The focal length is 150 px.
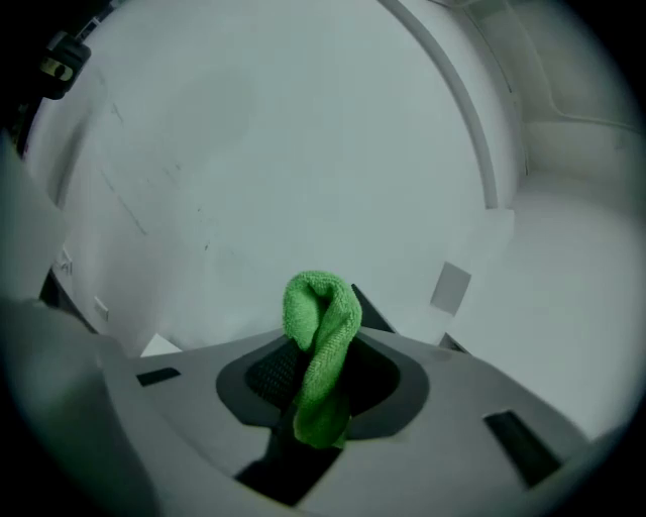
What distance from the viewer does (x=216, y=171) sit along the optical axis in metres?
0.301

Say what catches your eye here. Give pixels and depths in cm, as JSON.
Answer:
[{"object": "folded cloth", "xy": [320, 322], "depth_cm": 8.5}]

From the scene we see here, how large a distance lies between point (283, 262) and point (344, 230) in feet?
0.654

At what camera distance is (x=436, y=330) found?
60.6cm

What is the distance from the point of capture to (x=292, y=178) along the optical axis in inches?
14.11

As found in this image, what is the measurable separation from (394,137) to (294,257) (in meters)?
0.478

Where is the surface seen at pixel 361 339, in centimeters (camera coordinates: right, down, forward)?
(1.9, 4.3, 7.1)

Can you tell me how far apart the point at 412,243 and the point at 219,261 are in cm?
64.3

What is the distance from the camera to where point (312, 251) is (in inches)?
17.29

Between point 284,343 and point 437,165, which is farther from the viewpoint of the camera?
point 437,165

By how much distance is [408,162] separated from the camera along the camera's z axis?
419 mm

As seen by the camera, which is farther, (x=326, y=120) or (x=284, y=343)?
(x=326, y=120)

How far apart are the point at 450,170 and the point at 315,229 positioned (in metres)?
0.610

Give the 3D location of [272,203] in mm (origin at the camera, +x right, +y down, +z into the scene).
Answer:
(-131, -130, 366)

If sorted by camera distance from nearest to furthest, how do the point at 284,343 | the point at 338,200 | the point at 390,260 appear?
1. the point at 284,343
2. the point at 338,200
3. the point at 390,260

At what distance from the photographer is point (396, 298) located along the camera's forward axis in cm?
60.2

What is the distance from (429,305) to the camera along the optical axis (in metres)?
0.694

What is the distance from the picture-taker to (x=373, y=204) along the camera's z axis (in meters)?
0.441
